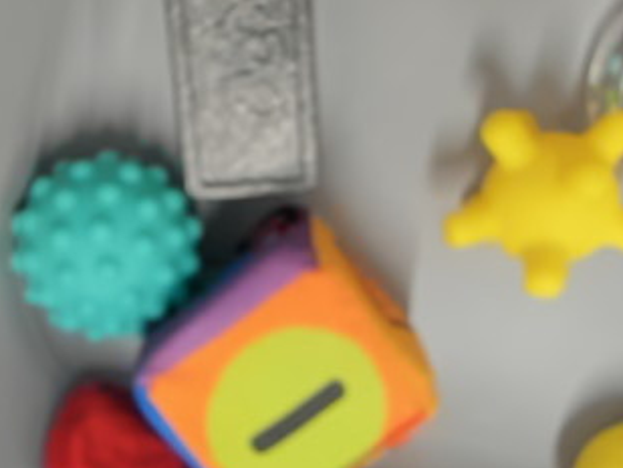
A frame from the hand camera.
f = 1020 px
Question: What's the z-distance of the point at (595,341) from the camera? Use a full sentence.
Answer: Looking through the camera, the point at (595,341) is about 42.4cm away.

Question: How far away from the viewer does the point at (484,69) sit? Use a full sentence.
Answer: The distance between the camera and the point at (484,69) comes out to 39.4cm.

Question: Length of the straight line joining the point at (198,182) and the point at (51,122)? Use a full sentence.
Answer: Taking depth into account, the point at (198,182) and the point at (51,122) are 6.0cm apart.

Question: how far is it the point at (154,289) to the point at (484,69)
Use a full sentence.
Answer: As the crow flies, the point at (154,289) to the point at (484,69) is 15.1cm.

Question: How far would I have to move to get from the point at (174,188) to the point at (595,341) in a straight line? Use a full sentence.
Answer: distance from the point at (174,188) to the point at (595,341) is roughly 18.7cm

Question: Work out how far the point at (51,122) is from the camera's viewpoint. Use a full sentence.
Answer: Along the camera's viewing axis, the point at (51,122) is 38.2cm out.

